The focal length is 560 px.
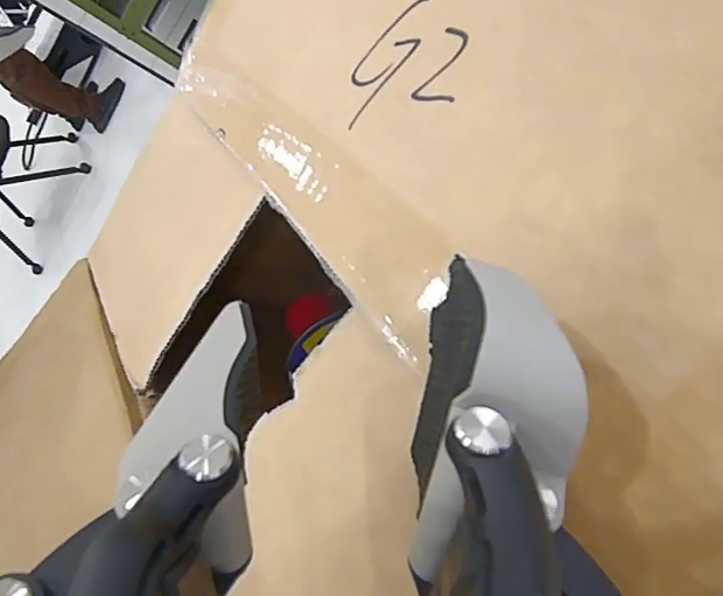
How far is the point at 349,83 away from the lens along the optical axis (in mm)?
207

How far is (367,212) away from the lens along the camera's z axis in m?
0.19

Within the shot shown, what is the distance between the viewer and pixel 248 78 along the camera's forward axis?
246 mm

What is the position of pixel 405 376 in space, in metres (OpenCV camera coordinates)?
(0.011, 0.024, 0.166)

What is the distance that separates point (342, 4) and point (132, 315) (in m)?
0.17

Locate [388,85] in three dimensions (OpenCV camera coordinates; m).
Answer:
(0.007, -0.073, 0.195)

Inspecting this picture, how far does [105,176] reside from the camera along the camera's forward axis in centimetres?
249.2

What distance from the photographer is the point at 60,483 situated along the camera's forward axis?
24.8 cm

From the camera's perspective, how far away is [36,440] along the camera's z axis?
0.899 ft

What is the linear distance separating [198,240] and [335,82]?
94mm

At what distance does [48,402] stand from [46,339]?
47mm

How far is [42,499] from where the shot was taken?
250 mm

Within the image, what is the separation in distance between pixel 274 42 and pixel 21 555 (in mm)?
263

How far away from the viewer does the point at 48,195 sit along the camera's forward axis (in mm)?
2904

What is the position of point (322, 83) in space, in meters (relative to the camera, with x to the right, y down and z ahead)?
(-0.018, -0.082, 0.216)

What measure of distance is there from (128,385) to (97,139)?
2.87 metres

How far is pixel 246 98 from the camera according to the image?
0.800ft
